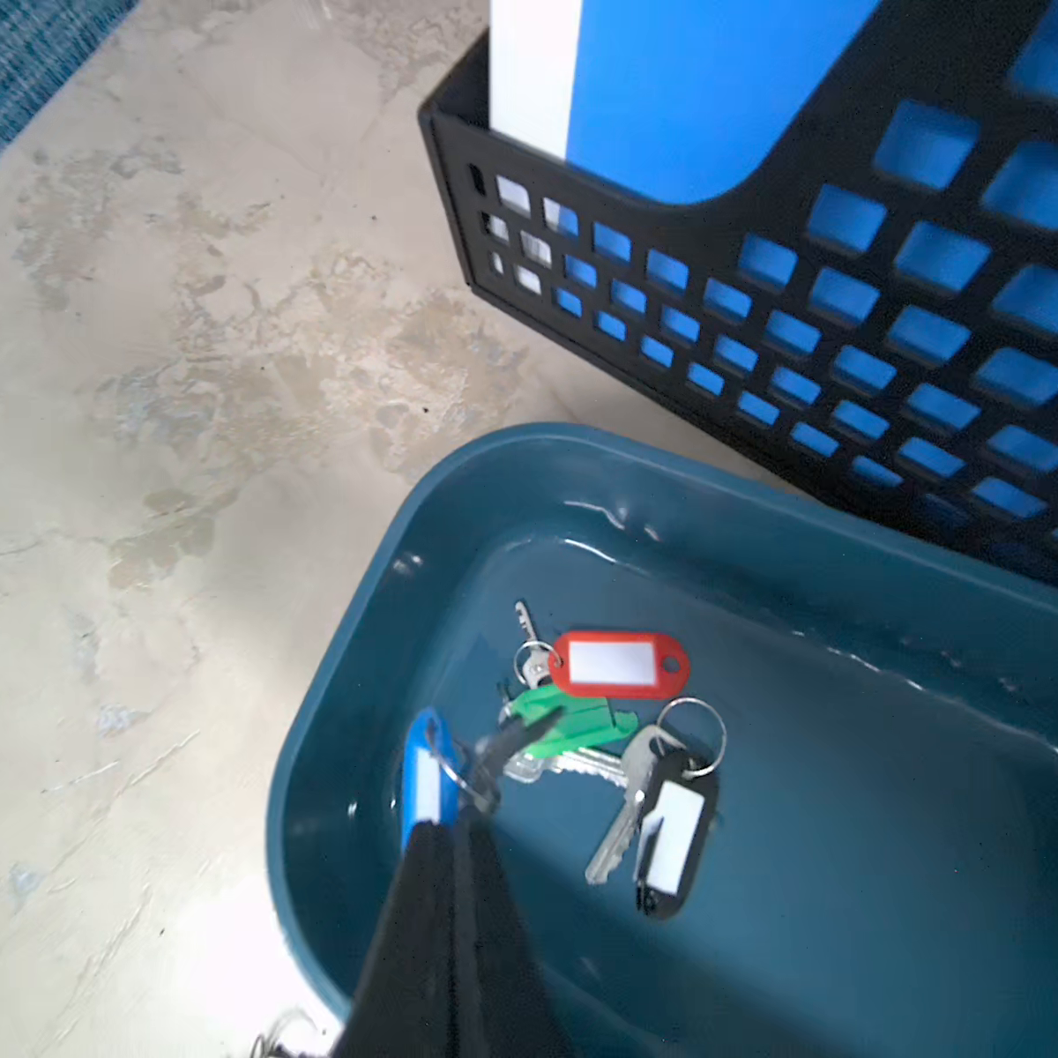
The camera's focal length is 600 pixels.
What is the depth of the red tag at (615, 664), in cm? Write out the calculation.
True size ≈ 5.0 cm
Edges: (549, 663), (688, 667)
Size in pixels = √((688 − 549)² + (667 − 663)²) = 139 px
Distance = focal length × true size / size in pixels = 600 × 5.0 / 139 = 21.6 cm
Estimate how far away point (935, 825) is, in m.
0.186
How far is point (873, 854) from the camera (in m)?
0.188
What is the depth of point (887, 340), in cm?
15.5
